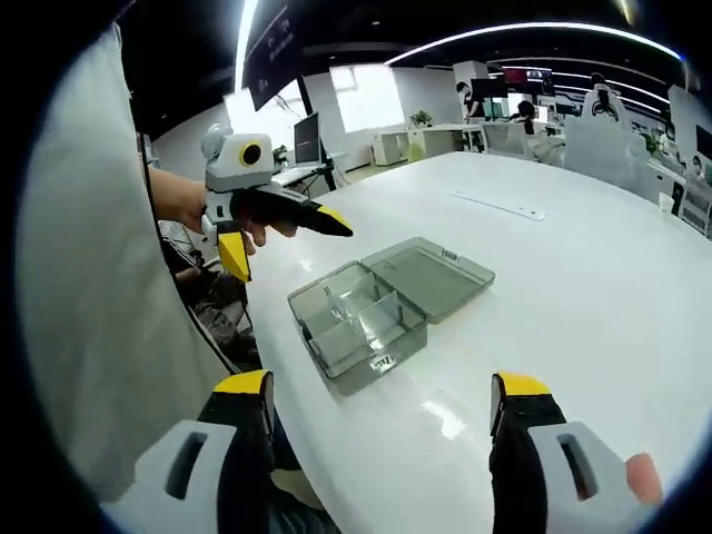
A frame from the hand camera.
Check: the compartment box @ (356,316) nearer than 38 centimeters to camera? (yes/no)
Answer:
Yes
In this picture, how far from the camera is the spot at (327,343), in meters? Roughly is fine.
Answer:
Approximately 0.24 meters
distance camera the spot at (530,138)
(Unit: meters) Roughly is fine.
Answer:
Approximately 1.46 meters
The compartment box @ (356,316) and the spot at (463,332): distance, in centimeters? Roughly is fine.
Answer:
Approximately 13 centimeters
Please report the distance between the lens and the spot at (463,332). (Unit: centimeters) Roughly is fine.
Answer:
Approximately 26 centimeters
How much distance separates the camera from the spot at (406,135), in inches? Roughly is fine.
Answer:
Approximately 158 inches
